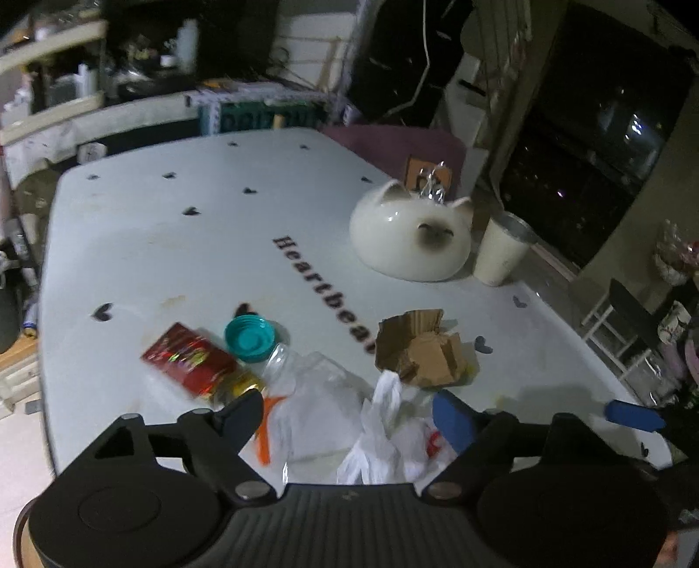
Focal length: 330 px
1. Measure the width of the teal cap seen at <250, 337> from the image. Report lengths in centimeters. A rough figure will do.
Around 5 cm across.
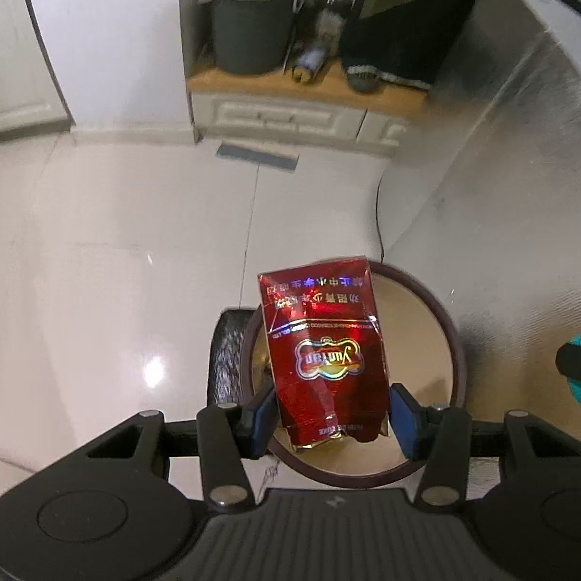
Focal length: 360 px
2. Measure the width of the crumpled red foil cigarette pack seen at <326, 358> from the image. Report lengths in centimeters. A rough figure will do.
Around 5 cm across.
